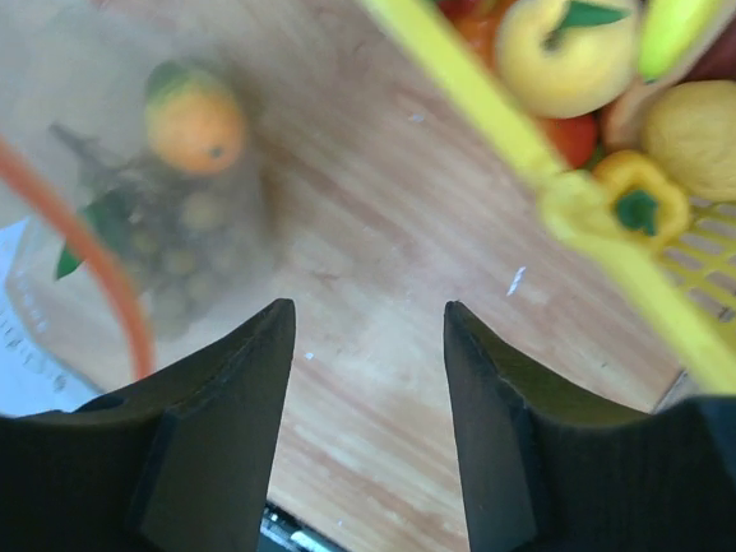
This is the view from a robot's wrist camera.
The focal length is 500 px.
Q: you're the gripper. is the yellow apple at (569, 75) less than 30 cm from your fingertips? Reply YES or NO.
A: YES
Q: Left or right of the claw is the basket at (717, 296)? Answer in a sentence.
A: The answer is right.
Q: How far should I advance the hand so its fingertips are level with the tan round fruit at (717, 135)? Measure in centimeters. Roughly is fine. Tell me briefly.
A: 14 cm more.
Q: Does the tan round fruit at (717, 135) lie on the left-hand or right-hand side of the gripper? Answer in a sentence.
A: For the tan round fruit at (717, 135), it's right.
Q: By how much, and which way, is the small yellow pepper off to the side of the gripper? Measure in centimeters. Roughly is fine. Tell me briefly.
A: Approximately 18 cm right.
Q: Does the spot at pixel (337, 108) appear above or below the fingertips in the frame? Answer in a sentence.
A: The spot at pixel (337, 108) appears above the fingertips in the frame.
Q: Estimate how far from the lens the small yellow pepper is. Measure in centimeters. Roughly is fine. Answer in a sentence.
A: It's roughly 32 cm from the lens.
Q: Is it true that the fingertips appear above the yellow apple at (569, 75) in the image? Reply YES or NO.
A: NO.
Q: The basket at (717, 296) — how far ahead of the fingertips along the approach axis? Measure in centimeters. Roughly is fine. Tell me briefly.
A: Estimated 7 cm.
